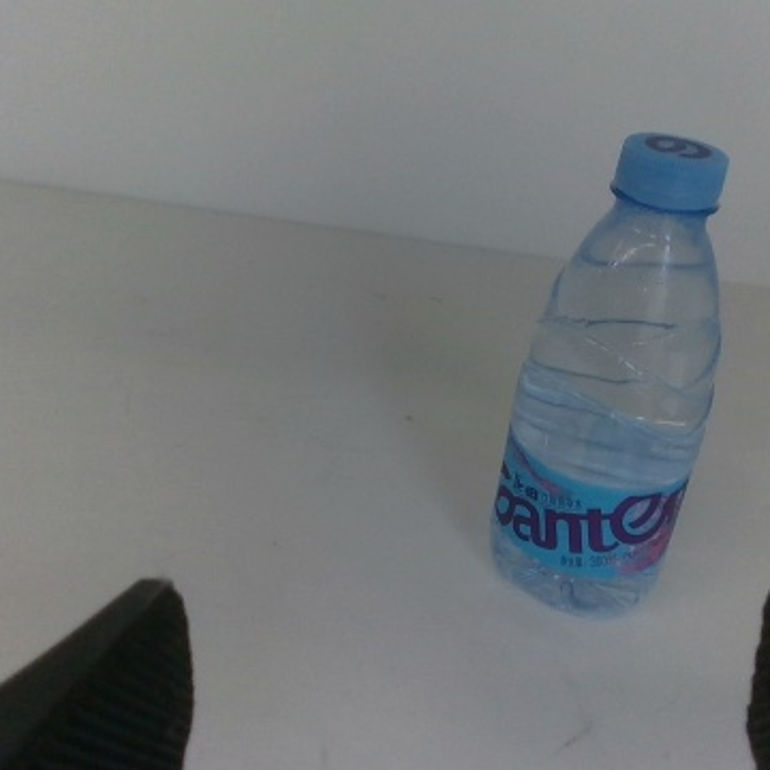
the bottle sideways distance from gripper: right: 52 millimeters
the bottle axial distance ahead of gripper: 181 millimeters
